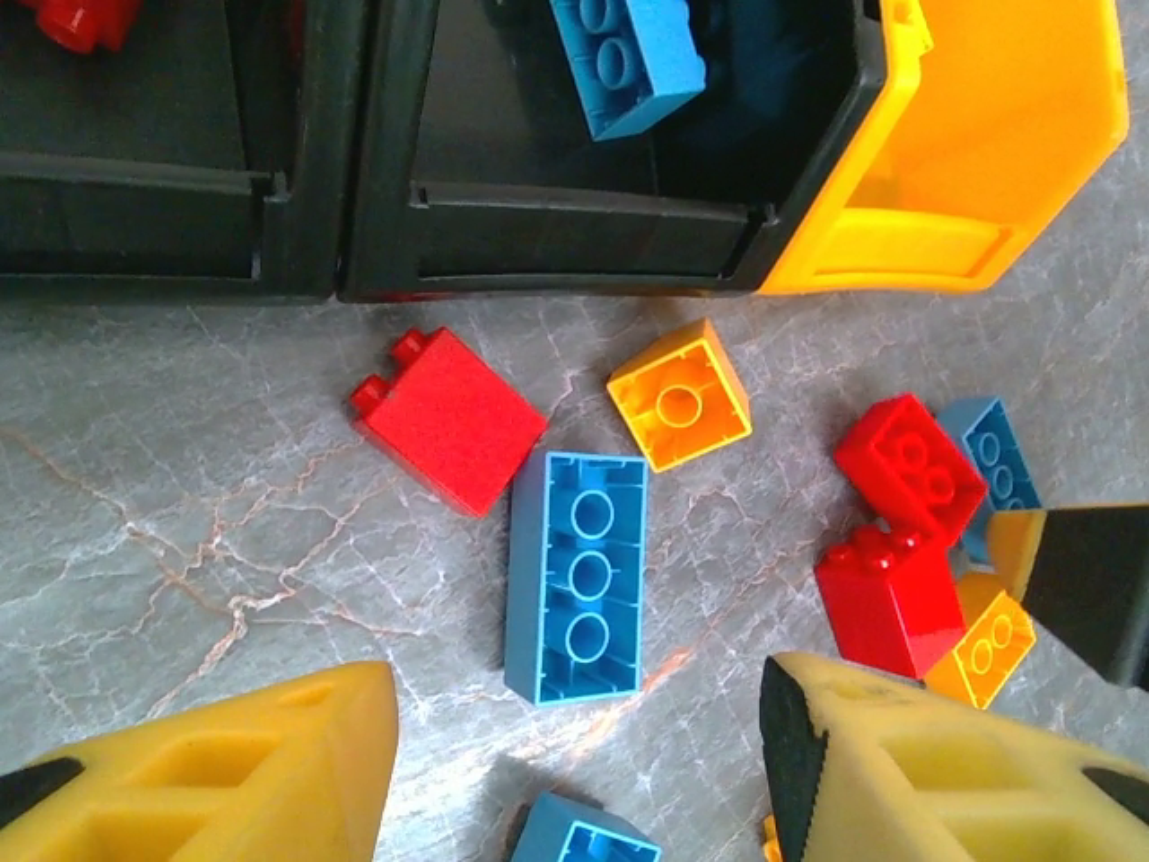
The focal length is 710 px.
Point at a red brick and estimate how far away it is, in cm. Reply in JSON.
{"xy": [451, 419], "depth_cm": 17.5}
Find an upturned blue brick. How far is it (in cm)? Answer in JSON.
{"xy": [578, 571], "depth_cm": 19.2}
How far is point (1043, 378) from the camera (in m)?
0.341
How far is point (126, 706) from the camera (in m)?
0.152
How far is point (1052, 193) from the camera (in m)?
0.239
